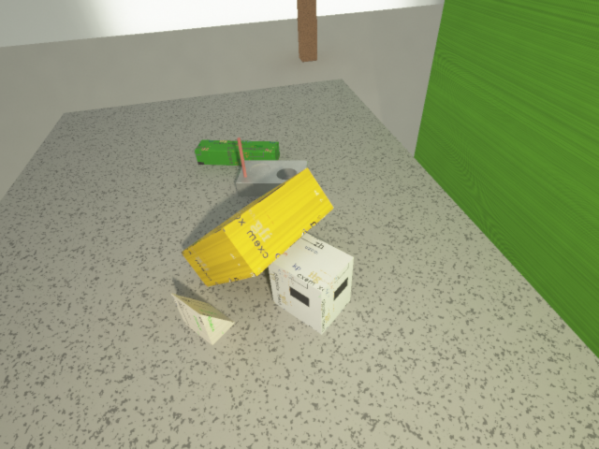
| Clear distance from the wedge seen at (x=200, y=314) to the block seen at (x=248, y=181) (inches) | 7.4 |
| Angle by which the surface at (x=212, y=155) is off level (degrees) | 89 |
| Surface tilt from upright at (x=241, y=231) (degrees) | 42 |
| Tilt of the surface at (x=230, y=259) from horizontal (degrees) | 90 |
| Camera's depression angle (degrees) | 41 |
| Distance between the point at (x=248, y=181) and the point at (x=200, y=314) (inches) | 9.4 |
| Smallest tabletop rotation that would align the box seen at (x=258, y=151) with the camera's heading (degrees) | 80 |
